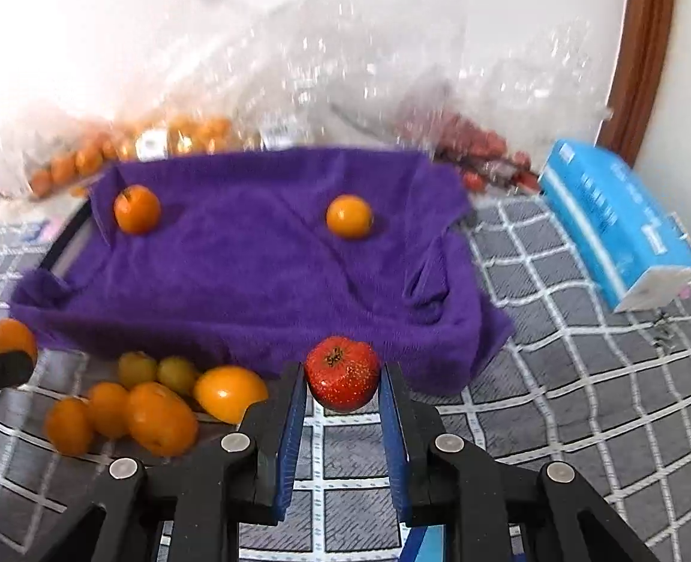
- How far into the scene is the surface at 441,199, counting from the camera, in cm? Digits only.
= 27.3
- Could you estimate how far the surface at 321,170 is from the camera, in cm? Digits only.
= 32.1
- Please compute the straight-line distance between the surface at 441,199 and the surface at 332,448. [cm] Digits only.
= 19.4
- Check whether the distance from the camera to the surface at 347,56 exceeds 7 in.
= yes
